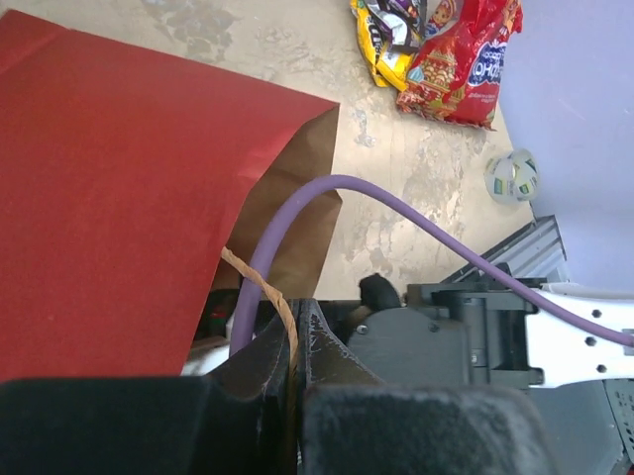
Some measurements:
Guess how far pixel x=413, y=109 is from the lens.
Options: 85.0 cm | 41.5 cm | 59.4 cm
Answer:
59.4 cm
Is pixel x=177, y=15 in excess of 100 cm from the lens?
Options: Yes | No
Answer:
No
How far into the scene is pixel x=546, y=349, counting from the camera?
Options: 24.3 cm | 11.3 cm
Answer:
24.3 cm
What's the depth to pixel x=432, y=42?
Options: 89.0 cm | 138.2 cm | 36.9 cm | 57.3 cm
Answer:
57.3 cm
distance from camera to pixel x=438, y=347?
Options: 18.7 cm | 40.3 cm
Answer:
18.7 cm
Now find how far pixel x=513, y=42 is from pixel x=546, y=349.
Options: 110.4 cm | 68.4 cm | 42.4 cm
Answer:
68.4 cm
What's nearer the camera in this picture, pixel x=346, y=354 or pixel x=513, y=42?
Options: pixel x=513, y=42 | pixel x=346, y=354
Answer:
pixel x=346, y=354
